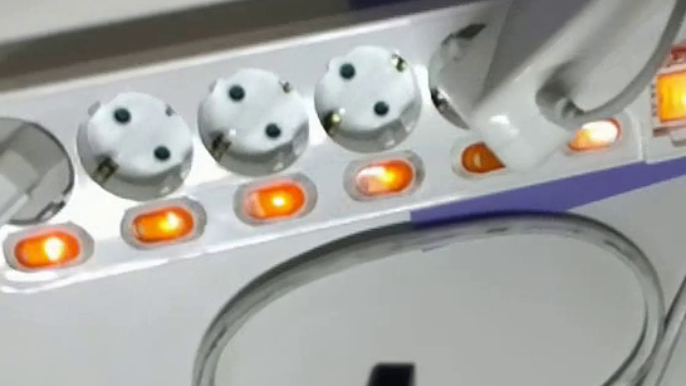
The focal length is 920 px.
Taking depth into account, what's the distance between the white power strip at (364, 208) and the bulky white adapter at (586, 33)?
~126 millimetres

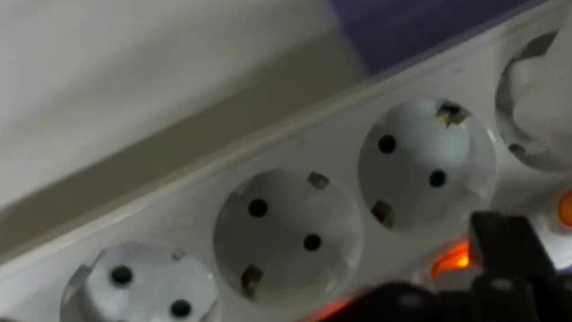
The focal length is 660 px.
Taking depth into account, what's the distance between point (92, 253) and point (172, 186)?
~26 millimetres

